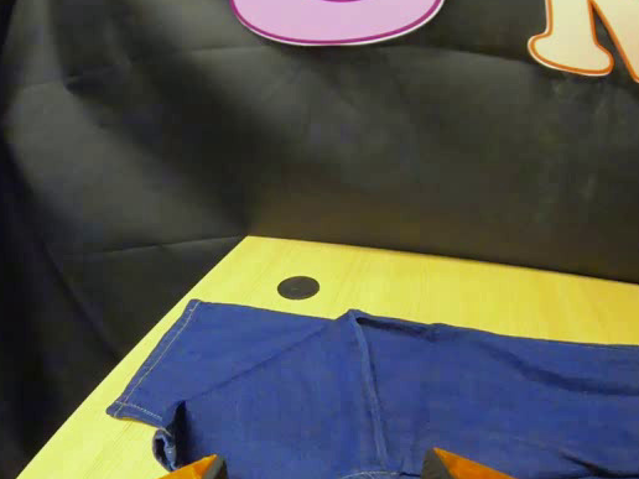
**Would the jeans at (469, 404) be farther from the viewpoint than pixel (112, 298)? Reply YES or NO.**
NO

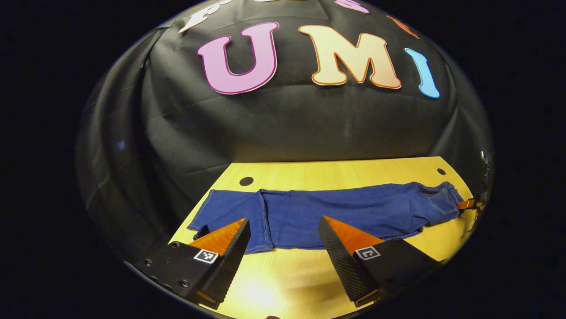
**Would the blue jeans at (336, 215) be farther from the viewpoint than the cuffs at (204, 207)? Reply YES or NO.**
NO

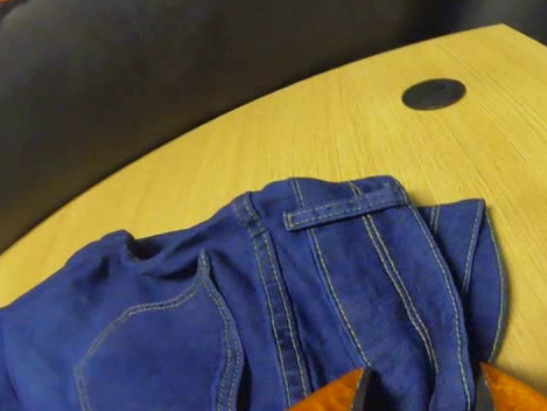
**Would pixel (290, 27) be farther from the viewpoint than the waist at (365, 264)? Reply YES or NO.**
YES

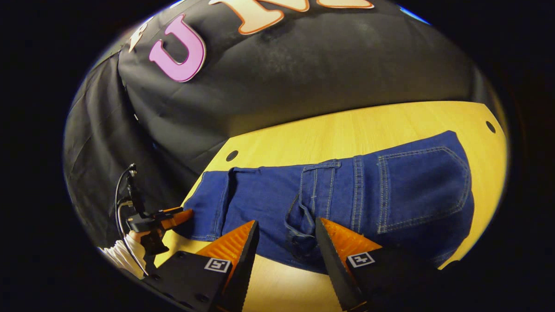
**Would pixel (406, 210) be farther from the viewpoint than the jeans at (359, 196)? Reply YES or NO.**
NO

